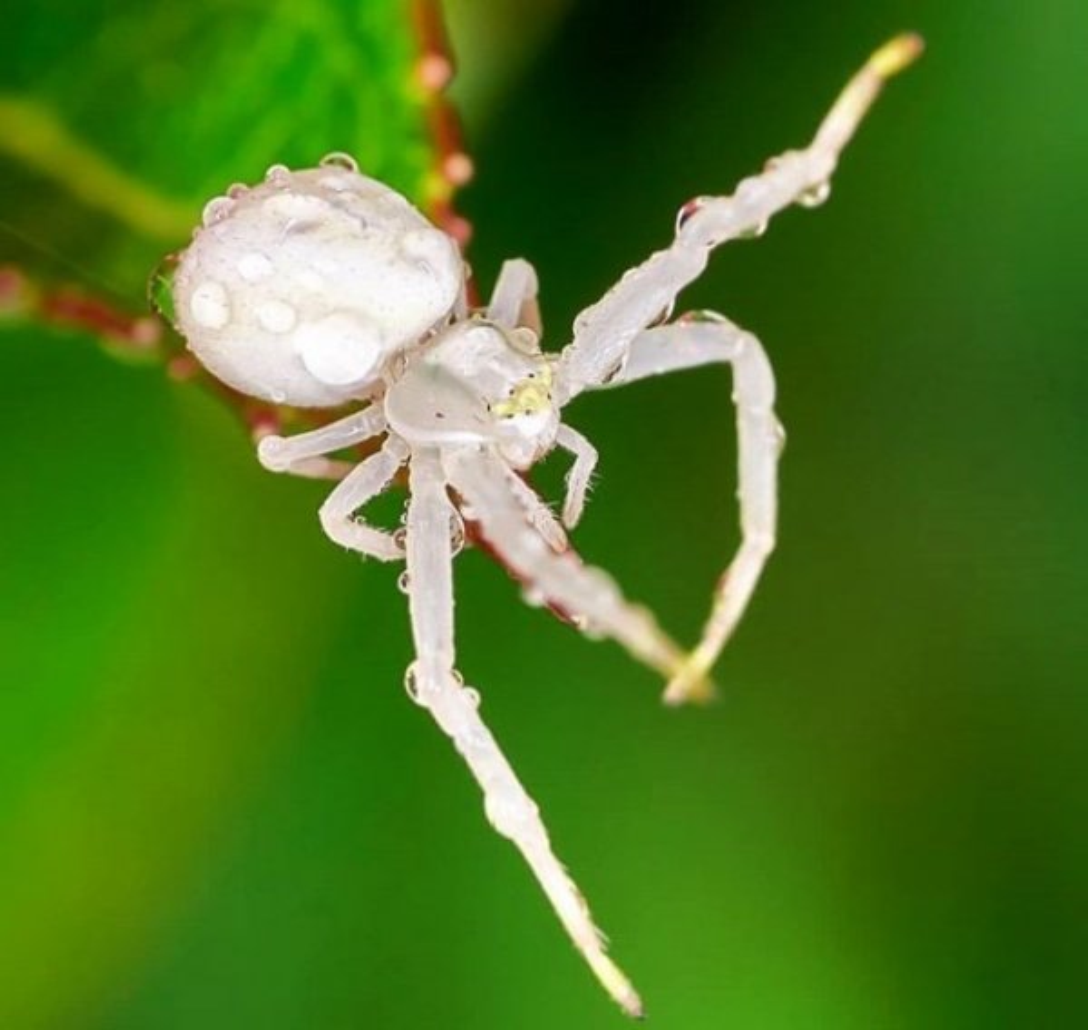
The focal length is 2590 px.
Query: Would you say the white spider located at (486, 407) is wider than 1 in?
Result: no
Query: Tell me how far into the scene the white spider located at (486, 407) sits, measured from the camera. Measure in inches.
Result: 1.9 in or so.
